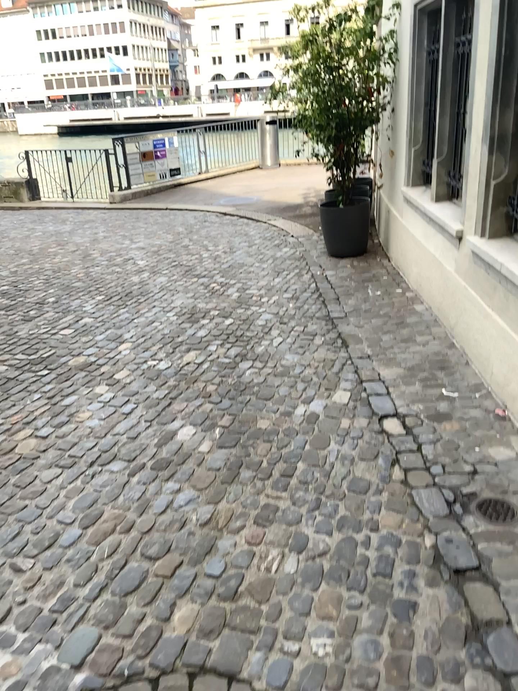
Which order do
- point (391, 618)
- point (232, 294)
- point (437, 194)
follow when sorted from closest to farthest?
1. point (391, 618)
2. point (437, 194)
3. point (232, 294)

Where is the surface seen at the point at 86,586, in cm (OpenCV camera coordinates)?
(-57, 83, 191)

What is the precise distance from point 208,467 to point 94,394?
102 centimetres

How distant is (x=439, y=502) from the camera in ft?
7.30

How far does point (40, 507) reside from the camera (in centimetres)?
231

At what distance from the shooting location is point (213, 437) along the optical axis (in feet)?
9.03

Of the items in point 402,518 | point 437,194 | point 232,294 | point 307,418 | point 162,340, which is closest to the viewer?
point 402,518

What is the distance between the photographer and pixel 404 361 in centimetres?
342

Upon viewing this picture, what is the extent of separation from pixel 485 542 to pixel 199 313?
9.27 feet

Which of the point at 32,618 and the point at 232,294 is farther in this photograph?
the point at 232,294

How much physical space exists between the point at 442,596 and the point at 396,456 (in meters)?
0.79

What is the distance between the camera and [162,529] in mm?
2162

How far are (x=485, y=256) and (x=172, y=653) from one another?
8.00 feet

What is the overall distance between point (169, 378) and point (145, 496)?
1098 millimetres

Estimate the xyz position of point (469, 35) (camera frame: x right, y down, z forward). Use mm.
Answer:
(1349, -1929, 3654)

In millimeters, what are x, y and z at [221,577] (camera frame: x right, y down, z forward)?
(-122, 801, 1917)

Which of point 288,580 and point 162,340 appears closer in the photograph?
point 288,580

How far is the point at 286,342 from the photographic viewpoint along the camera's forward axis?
3.79m

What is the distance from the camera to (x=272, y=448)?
2646 millimetres

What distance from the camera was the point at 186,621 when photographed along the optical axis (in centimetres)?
176

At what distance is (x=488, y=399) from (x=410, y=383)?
42 centimetres

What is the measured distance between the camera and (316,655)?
1.63m
